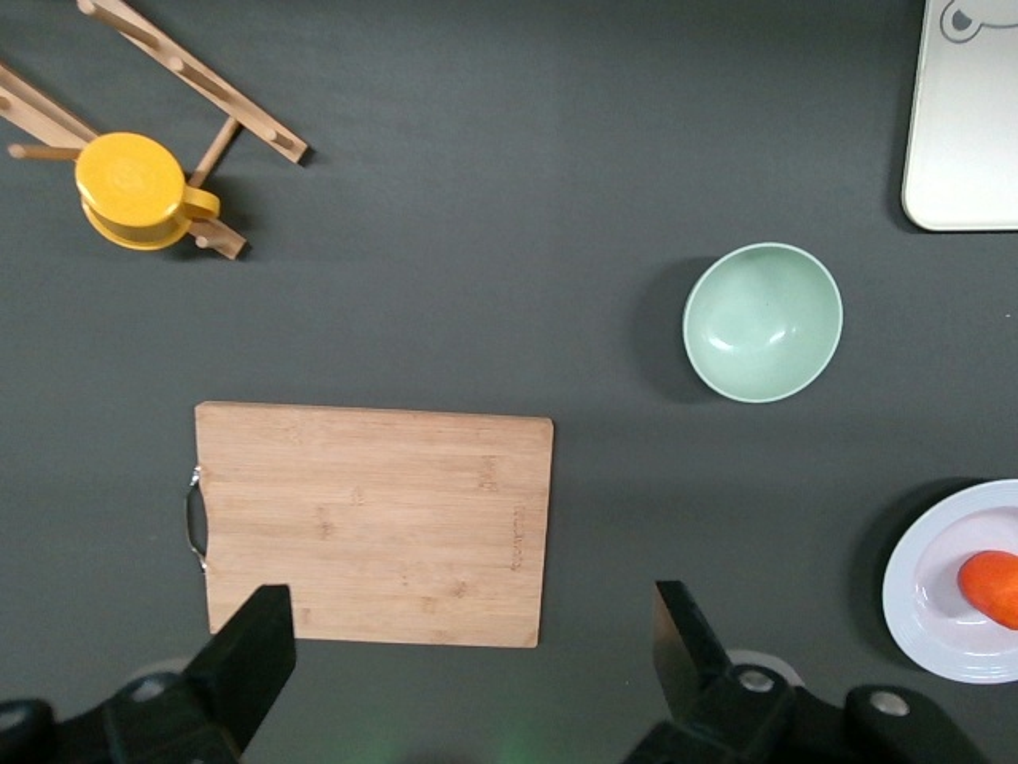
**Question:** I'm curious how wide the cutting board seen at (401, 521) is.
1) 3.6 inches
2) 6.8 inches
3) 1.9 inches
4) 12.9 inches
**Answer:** 4

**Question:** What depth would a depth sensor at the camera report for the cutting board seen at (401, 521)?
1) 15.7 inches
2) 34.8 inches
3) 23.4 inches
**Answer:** 3

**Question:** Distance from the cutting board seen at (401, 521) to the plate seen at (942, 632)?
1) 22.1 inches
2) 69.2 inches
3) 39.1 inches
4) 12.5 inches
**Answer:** 1

